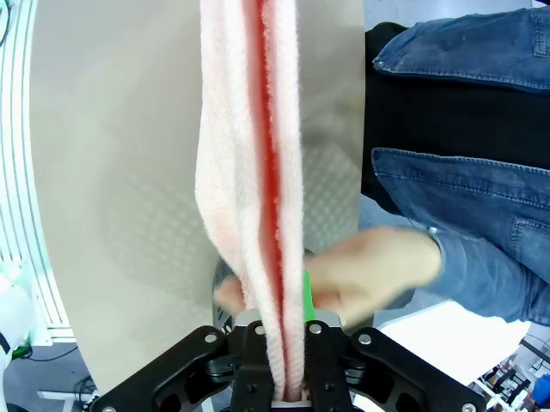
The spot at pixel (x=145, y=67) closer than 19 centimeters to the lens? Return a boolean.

false

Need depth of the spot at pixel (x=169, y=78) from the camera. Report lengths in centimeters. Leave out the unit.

43.7

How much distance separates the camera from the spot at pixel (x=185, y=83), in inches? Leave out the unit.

17.6

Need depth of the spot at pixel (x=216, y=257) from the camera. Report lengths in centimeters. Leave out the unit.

54.3

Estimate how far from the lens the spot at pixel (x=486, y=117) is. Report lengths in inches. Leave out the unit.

12.7

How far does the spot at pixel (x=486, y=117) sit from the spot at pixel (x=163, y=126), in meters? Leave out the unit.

0.468

